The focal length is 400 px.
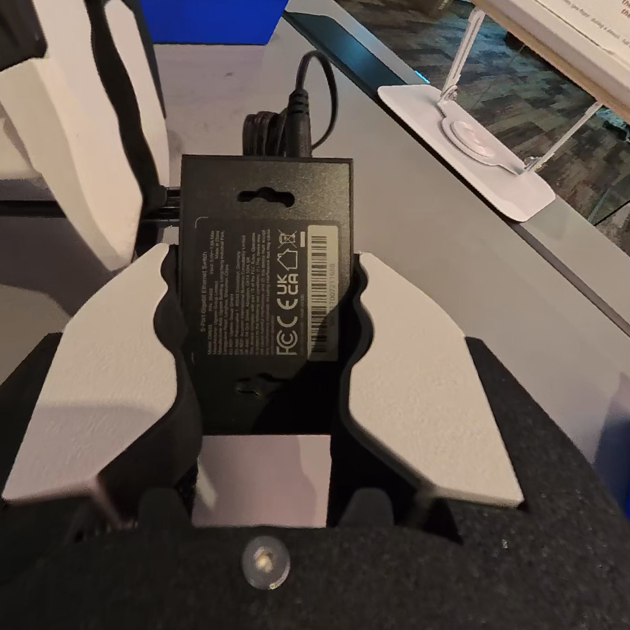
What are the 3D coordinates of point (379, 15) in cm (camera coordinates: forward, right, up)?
(366.3, 58.2, 286.3)

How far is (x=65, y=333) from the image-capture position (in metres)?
0.082

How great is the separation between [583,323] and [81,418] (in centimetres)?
41.6

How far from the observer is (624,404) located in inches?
13.38

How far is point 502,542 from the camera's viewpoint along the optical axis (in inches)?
2.40

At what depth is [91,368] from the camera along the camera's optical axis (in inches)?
2.98

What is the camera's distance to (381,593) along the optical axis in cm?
5.0

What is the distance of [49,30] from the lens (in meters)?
0.082

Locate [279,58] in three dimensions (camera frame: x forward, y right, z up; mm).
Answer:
(401, -40, 274)

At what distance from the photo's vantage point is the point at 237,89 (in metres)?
0.330

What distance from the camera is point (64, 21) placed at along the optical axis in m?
0.089

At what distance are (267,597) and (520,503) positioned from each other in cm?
4.0

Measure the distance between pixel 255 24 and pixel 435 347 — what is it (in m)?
0.411

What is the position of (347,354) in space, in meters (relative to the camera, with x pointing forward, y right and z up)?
(0.118, 0.008, -0.011)

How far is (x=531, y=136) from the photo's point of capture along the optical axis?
11.301ft

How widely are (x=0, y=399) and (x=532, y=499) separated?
9.0 centimetres

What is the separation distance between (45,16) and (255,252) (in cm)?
7.6

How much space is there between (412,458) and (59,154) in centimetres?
10.4
